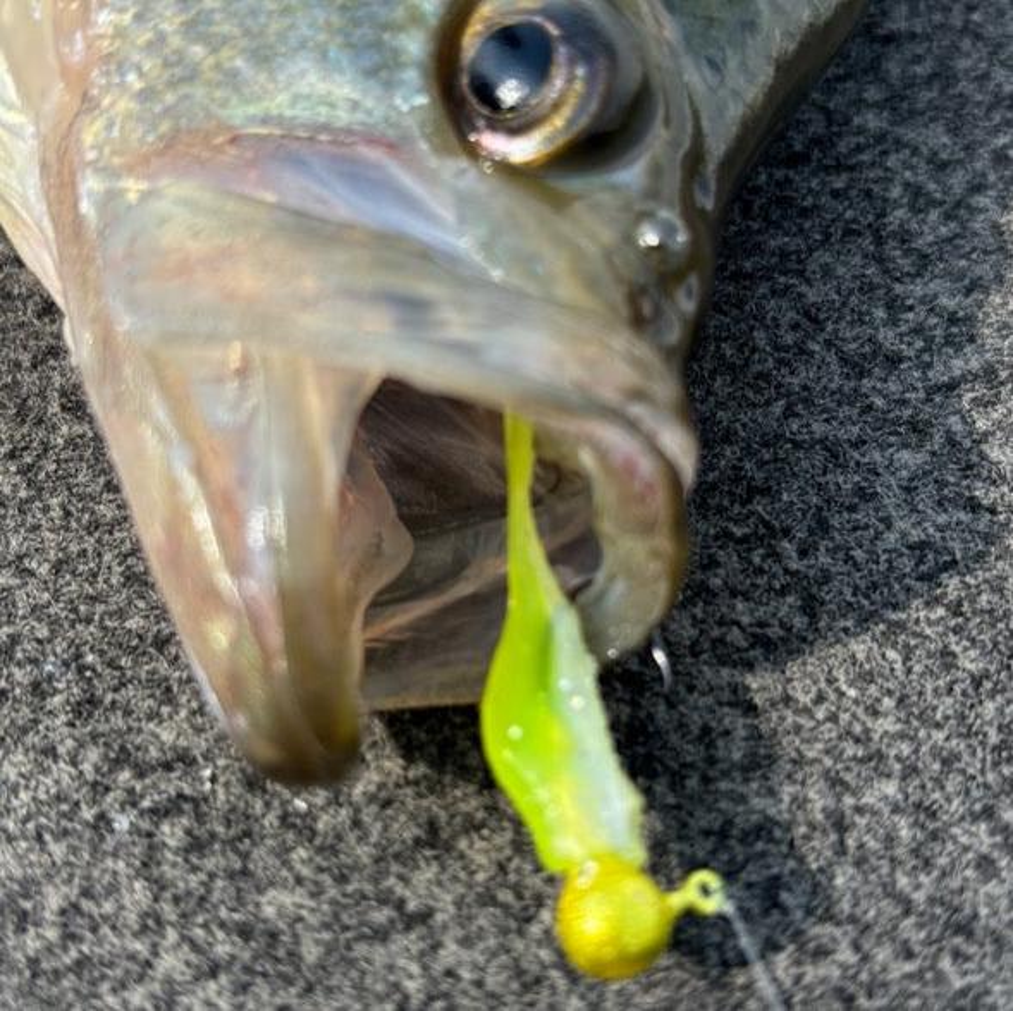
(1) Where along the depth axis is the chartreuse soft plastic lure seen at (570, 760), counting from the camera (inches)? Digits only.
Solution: 6.3
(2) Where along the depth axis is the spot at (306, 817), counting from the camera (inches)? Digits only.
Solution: 7.3
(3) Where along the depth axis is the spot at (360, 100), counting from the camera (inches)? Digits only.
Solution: 6.2
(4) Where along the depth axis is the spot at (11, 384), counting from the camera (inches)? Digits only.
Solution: 8.3
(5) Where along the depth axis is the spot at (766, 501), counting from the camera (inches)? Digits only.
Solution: 8.1
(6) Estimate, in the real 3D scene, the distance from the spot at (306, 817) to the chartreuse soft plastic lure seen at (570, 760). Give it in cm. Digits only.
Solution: 3.4
